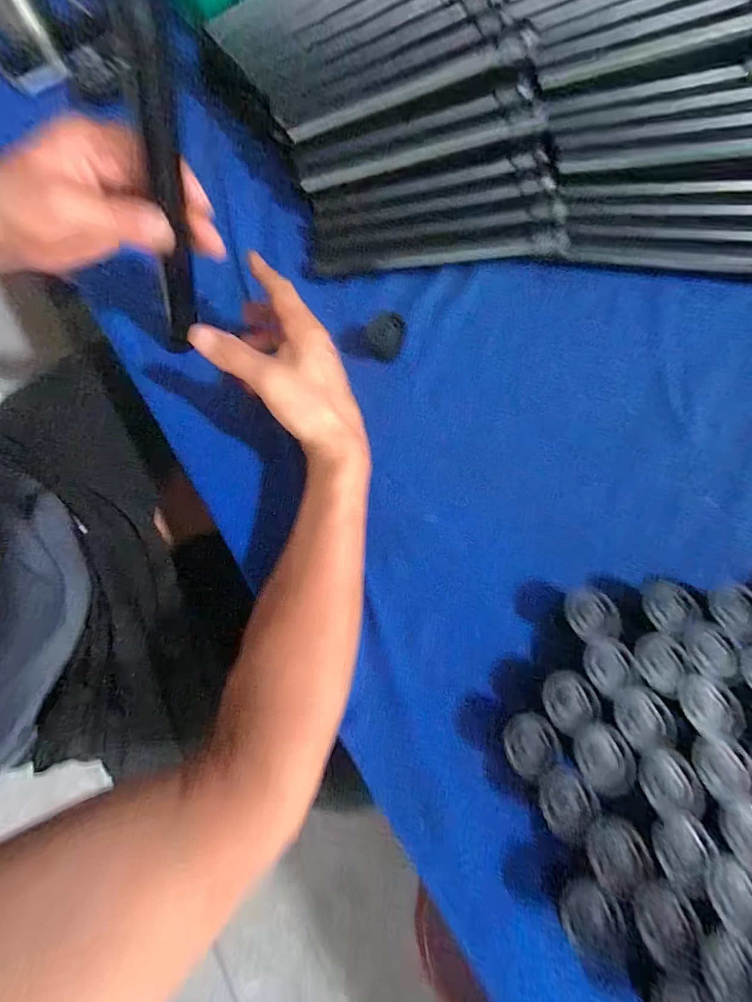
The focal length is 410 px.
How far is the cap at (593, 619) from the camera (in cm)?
29.7
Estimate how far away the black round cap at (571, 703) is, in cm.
27.7
